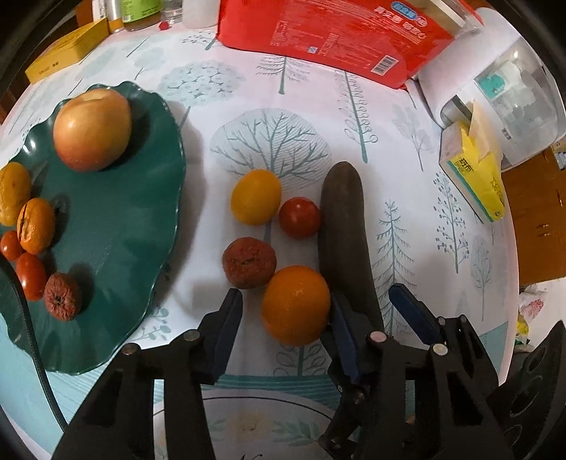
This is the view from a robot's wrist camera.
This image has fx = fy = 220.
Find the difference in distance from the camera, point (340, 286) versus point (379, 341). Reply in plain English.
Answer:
Estimated 2.1in.
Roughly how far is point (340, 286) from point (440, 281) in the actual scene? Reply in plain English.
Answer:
About 5.9in apart.
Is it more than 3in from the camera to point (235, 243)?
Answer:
yes
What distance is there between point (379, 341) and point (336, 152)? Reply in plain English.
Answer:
6.4in
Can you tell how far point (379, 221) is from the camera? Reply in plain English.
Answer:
That's 7.0in.
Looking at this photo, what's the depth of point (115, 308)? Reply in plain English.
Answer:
Roughly 3.8in.
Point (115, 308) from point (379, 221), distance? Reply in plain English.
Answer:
Around 8.2in, point to point.
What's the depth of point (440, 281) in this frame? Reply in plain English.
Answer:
Estimated at 7.3in.
